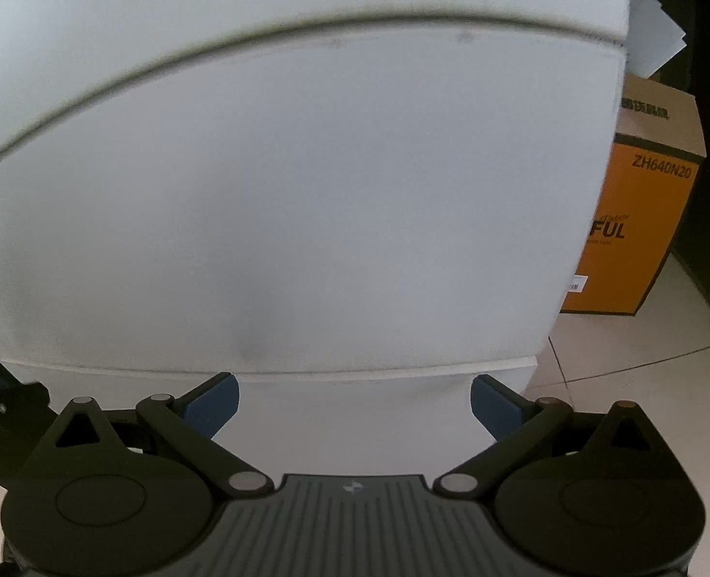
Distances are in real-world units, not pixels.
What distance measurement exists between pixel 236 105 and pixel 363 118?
0.032 metres

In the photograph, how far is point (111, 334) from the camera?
0.490ft

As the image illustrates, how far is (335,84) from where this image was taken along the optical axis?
0.075m

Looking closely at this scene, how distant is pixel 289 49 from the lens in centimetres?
6.9

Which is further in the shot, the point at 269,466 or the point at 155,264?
the point at 269,466

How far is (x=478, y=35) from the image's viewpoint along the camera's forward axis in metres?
0.064

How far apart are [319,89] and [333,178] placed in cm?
2.5

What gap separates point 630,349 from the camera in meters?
0.453

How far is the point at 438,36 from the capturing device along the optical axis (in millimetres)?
65

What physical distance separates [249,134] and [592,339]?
1.908 ft

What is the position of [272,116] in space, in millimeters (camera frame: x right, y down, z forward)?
(-20, -43, 81)

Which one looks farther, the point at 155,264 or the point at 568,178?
the point at 155,264

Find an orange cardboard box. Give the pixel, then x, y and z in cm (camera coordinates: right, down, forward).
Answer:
(640, 226), at (39.7, -8.7, 38.0)

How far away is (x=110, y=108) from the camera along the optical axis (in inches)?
2.92

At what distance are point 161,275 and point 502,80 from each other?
0.127 m

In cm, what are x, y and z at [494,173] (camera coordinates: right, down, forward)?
(3.8, -3.2, 9.0)

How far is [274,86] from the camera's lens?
0.246ft

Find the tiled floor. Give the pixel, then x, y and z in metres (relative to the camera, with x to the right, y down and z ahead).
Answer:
[654,352], at (0.498, 0.104, 0.438)

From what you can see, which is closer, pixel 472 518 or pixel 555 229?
pixel 472 518
